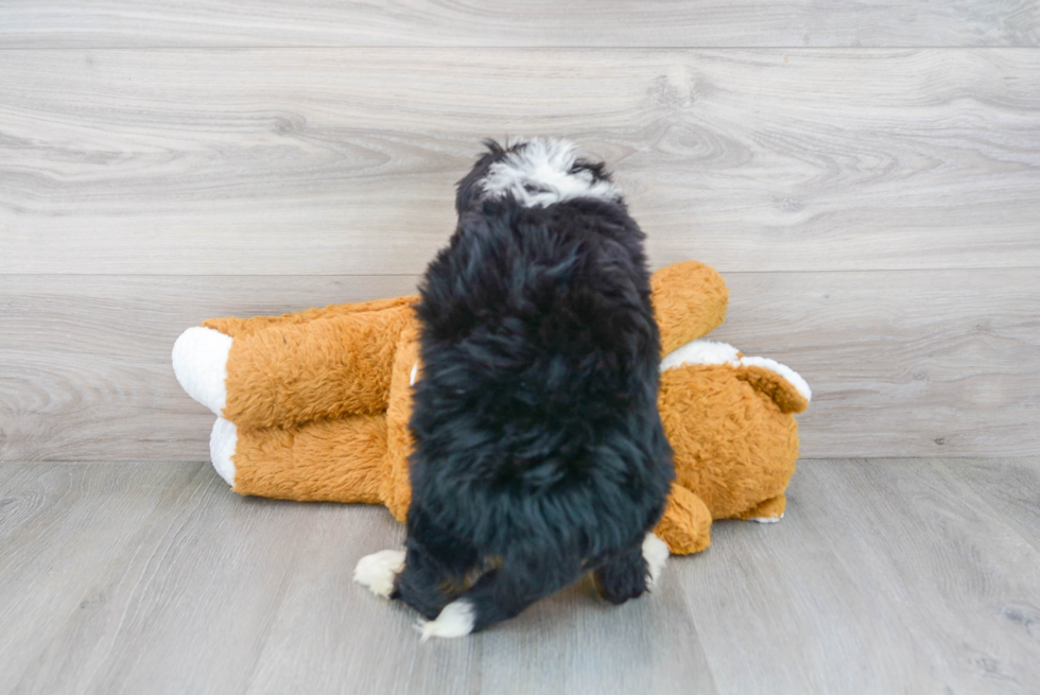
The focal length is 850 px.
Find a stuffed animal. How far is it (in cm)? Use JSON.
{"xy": [369, 367], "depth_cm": 68.9}
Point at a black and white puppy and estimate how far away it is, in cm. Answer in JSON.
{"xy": [533, 402], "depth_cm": 49.4}
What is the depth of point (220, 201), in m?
0.720
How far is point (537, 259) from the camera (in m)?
0.511
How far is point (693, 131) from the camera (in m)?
0.708
